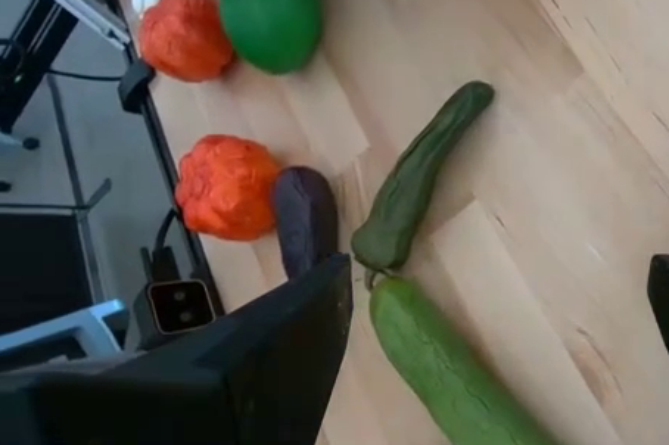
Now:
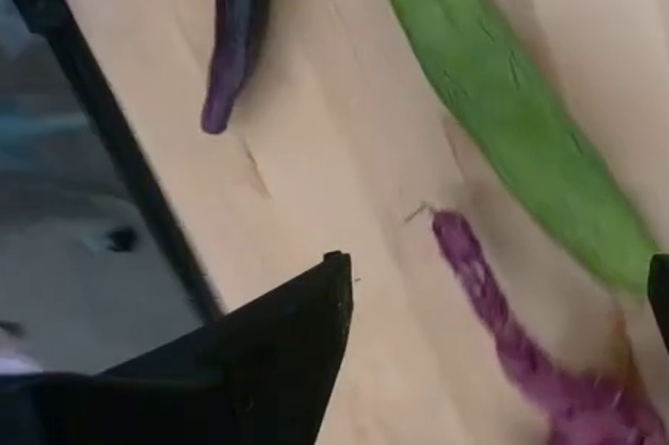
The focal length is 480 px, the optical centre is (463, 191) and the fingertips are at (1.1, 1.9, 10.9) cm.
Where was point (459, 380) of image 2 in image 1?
out of view
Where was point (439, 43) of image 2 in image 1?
[397, 347]
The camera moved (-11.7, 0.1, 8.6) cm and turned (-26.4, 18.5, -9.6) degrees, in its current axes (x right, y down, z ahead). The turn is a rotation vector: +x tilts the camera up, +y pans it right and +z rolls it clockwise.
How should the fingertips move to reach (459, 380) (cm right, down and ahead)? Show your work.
Same point in image 1: out of view, so can't triangulate
Depth by eye ≈ 23.4 cm
Right of the camera = (x − centre x) × depth / focal length = (459 − 463) × 23.4 / 480 = -0.2 cm
Down from the camera = (y − centre y) × depth / focal length = (380 − 191) × 23.4 / 480 = 9.2 cm
From the fingertips = (right, down, depth) − fingertips = (-0.2, 9.2, 23.4) − (1.1, 1.9, 10.9) = (-1.3, 7.3, 12.5) cm
Between the fingers? no
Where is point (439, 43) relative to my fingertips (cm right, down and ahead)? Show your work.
Same point in image 1: (397, 347)
Lens distortion: small
Corrected for the turn = (397, 347) rotated by (26.4, -18.5, 9.6) degrees = (221, 95)
Shift in x = 221 − 439 = -218 px
Pixels from centre = 221 − 463 = -242 px
Depth = (focal length × move right − pixels from centre × move ahead) / shift = (480 × (-11.7) − (-242) × 8.6) / (-218) = (-5616 − (-2081.2)) / (-218) = -3534.8 / (-218) = 16.2 cm
Right of the camera = (x − centre x) × depth / focal length = (439 − 463) × 16.2 / 480 = -0.8 cm
Down from the camera = (y − centre y) × depth / focal length = (43 − 191) × 16.2 / 480 = -5.0 cm
From the fingertips = (right, down, depth) − fingertips = (-0.8, -5.0, 16.2) − (1.1, 1.9, 10.9) = (-1.9, -6.9, 5.3) cm
Between the fingers? no
